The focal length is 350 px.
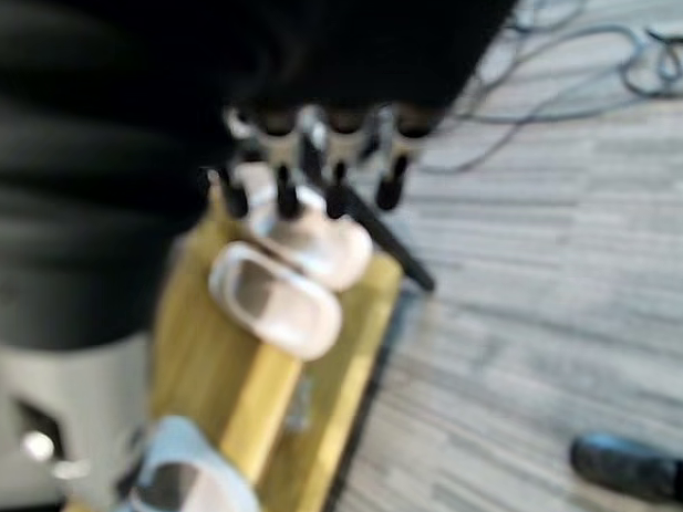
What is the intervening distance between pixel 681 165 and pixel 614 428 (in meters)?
0.41

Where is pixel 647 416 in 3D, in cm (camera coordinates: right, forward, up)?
(40.2, 47.1, -21.2)

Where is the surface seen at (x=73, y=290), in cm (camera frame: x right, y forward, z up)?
(-4.8, 6.0, -0.6)

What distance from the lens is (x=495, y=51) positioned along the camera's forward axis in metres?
0.85

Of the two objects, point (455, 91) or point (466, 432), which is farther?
point (466, 432)

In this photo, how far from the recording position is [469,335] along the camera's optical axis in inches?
24.51

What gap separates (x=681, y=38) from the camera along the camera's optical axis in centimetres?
64.0

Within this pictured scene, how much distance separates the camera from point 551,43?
2.562 feet

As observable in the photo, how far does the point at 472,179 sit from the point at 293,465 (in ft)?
2.12

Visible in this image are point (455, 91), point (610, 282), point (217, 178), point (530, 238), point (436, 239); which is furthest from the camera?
point (436, 239)

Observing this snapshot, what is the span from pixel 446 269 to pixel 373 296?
169 mm

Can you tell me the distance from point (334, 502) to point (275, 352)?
39.9cm

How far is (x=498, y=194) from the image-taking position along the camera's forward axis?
0.71 meters

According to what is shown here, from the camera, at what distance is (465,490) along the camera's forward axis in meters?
0.54

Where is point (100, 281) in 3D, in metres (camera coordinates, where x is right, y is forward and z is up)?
(-0.044, 0.061, -0.005)

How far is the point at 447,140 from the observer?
0.82 meters

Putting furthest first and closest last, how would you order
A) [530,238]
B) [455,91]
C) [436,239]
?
[436,239] → [530,238] → [455,91]

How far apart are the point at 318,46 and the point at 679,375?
63.3 centimetres

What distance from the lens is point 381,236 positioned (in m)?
0.54

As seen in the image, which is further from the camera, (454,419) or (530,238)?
(530,238)

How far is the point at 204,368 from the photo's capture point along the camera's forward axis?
498 millimetres

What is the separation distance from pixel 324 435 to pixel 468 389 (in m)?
0.25

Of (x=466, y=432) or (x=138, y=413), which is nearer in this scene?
(x=138, y=413)
